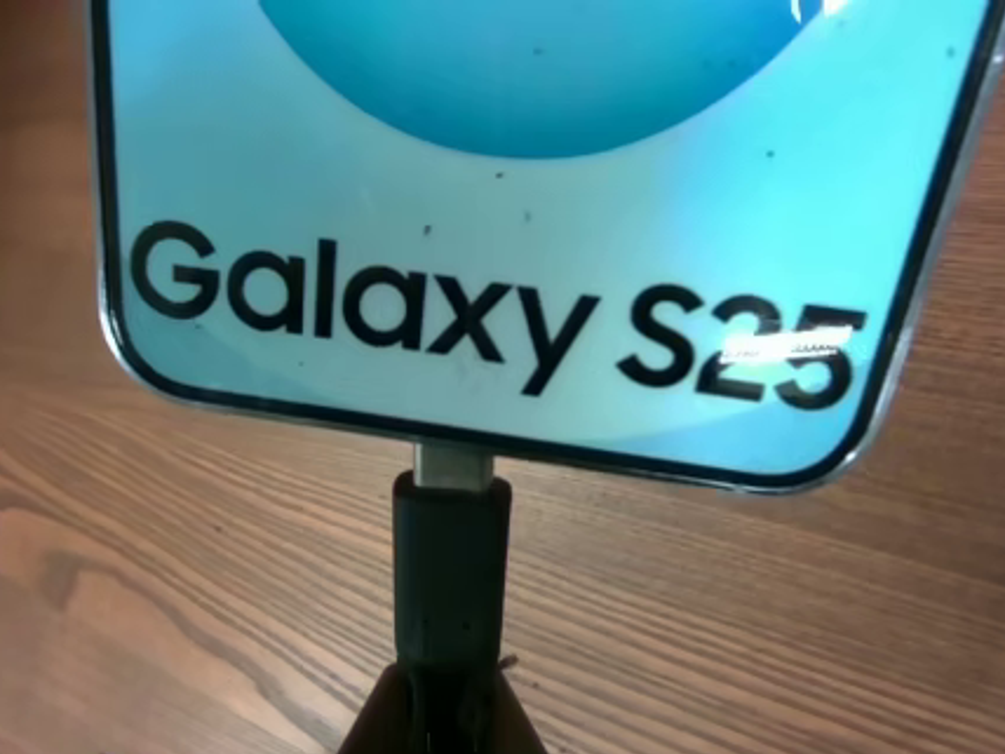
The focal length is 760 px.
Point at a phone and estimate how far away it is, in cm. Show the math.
Pixel: (534, 231)
Opposite edges: (102, 245), (935, 245)
Size in pixels = 935 − 102 = 833 px
Actual size ≈ 7.1 cm
Distance = focal length × actual size / size in pixels = 760 × 7.1 / 833 = 6.5 cm
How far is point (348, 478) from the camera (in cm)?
43.4
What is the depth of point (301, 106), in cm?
6.4
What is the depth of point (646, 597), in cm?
33.9
